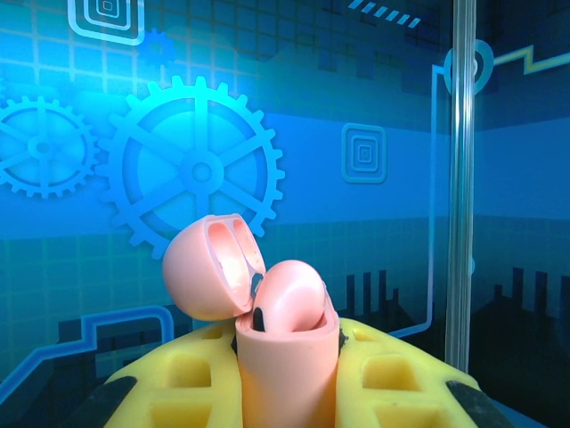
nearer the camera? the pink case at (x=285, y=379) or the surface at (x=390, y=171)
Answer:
pink case at (x=285, y=379)
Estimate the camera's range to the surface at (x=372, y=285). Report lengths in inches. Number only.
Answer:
28.2
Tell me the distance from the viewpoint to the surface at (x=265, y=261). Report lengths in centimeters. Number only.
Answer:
59.6
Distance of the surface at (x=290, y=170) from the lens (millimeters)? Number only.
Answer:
613
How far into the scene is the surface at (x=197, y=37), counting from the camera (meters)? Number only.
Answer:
0.522
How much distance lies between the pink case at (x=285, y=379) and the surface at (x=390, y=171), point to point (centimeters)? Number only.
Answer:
71.2
